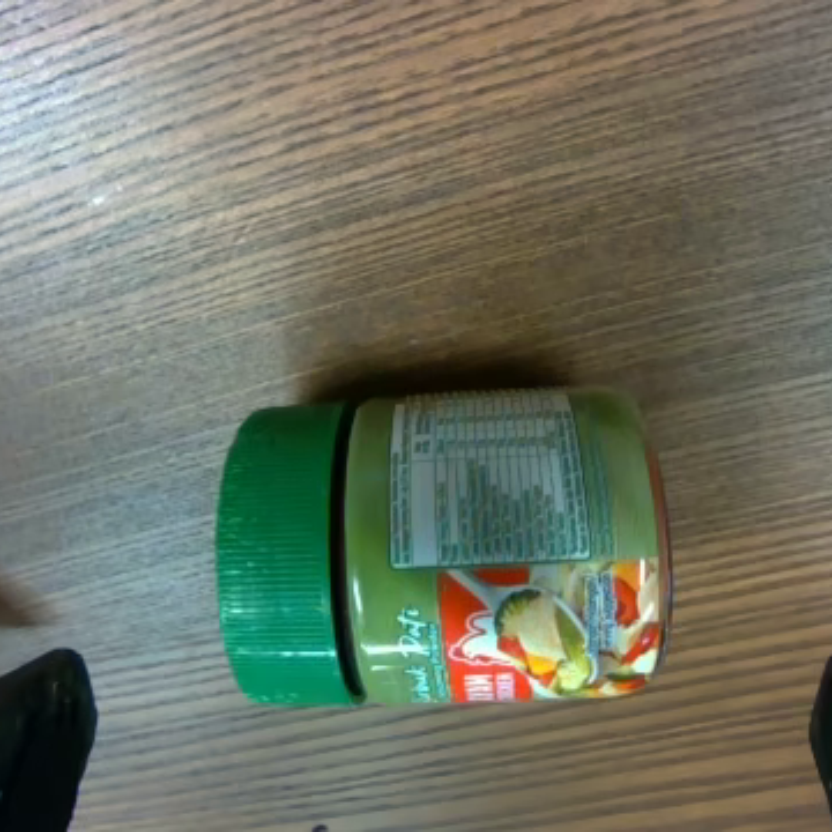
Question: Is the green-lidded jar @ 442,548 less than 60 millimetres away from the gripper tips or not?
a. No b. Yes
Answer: b.

